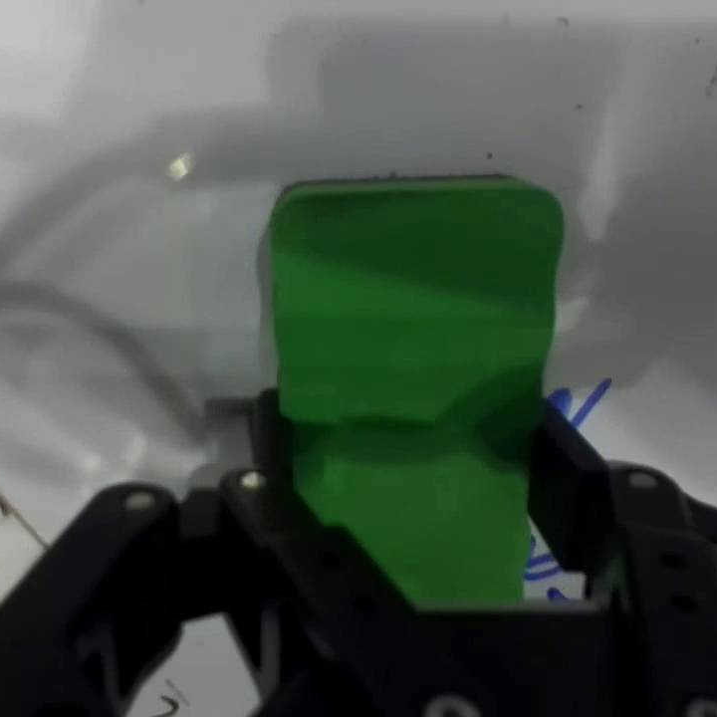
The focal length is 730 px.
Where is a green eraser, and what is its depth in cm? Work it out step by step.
Pixel: (412, 260)
Opposite edges: (280, 397), (541, 389)
Size in the image = √((541 - 280)² + (397 - 389)²) = 261 px
True size ≈ 5.2 cm
Depth = focal length · true size / size in the image = 730 · 5.2 / 261 = 14.5 cm
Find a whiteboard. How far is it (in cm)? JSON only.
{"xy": [14, 192], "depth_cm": 15.9}
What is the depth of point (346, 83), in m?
0.156
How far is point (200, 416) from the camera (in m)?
0.177
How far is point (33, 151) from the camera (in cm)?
15.6
